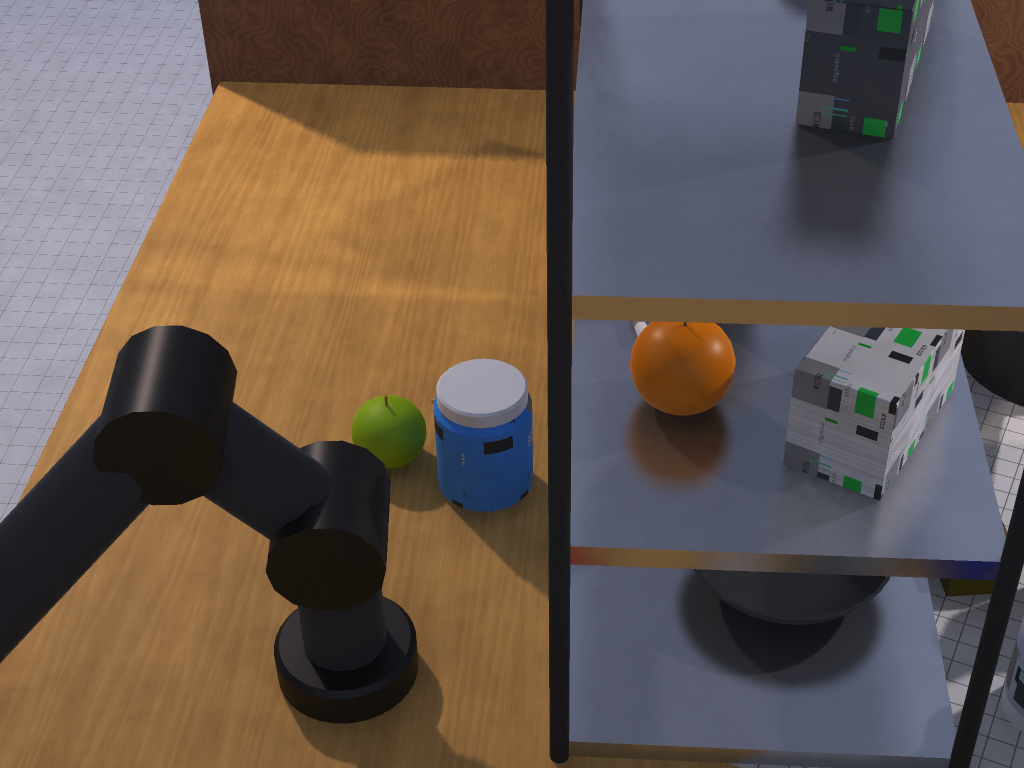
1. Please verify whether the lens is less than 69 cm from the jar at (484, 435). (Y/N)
N.
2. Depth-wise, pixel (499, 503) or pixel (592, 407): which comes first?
pixel (592, 407)
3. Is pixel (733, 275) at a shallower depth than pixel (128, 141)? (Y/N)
Y.
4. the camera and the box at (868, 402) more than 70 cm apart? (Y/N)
Y.
